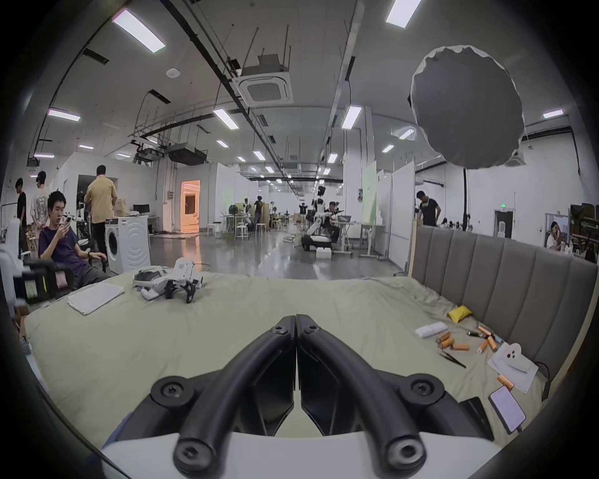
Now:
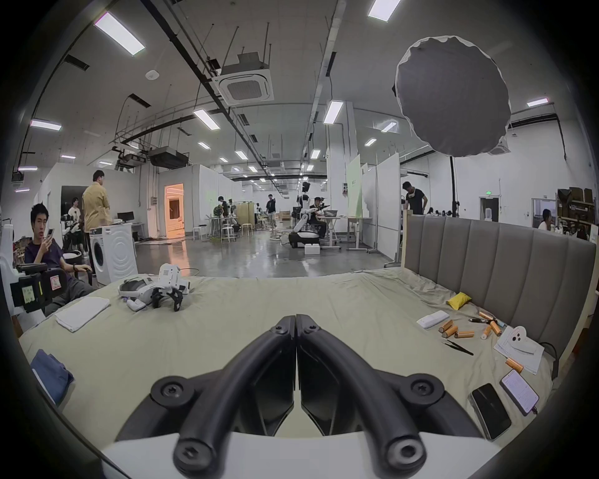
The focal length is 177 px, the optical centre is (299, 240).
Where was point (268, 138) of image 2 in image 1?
[286, 140]
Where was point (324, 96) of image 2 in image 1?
[343, 100]
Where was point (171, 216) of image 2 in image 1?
[187, 211]
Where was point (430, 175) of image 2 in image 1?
[446, 184]
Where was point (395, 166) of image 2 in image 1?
[410, 174]
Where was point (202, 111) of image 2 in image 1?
[222, 110]
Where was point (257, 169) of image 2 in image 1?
[274, 170]
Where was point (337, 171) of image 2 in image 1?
[353, 177]
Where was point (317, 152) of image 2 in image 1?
[335, 156]
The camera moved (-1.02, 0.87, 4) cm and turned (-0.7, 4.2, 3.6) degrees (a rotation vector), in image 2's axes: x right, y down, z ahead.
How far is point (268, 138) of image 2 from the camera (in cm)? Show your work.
Match in image 1: (286, 140)
Lens distortion: too large to triangulate
Depth: about 696.6 cm
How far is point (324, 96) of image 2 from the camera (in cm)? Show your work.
Match in image 1: (343, 100)
Lens distortion: too large to triangulate
Depth: about 458.2 cm
